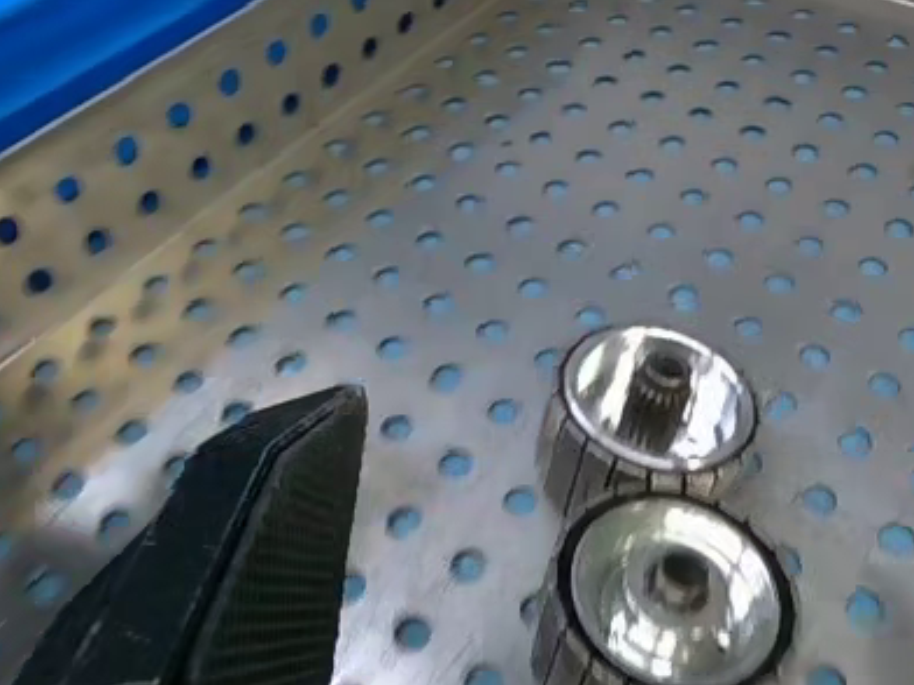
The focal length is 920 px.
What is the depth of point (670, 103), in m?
0.25
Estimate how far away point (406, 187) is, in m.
0.23
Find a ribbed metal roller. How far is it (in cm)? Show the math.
Pixel: (668, 606)
Edges: (541, 614), (785, 663)
Span in the image = √((785 - 541)² + (663 - 614)²) = 249 px
True span ≈ 3.7 cm
Depth = focal length × true span / span in the image = 920 × 3.7 / 249 = 13.7 cm
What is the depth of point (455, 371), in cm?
19.5
